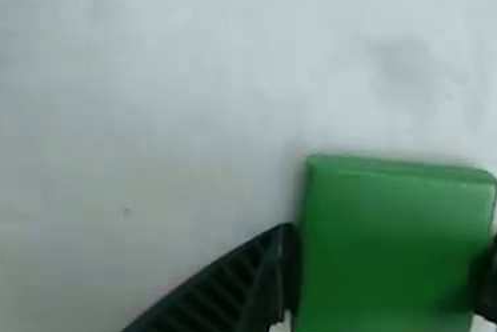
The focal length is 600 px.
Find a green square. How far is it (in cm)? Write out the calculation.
Position in the image: (391, 251)
Endpoints: (298, 245), (493, 259)
Size in pixels = √((493 - 298)² + (259 - 245)²) = 196 px
True size ≈ 3.6 cm
Distance = focal length · true size / size in pixels = 600 · 3.6 / 196 = 11.0 cm
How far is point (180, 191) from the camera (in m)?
0.106
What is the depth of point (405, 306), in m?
0.110
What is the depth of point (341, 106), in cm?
10.3
